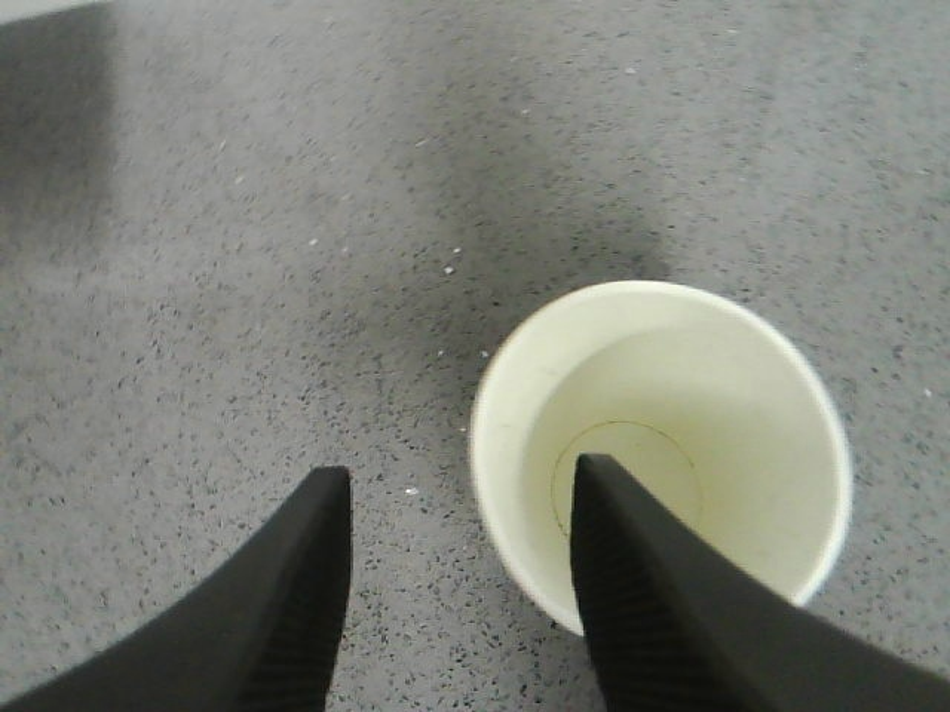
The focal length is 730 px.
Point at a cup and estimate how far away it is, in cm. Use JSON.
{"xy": [661, 377], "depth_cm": 23.8}
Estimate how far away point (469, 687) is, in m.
0.29
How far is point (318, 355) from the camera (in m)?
0.34
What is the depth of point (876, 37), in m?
0.34
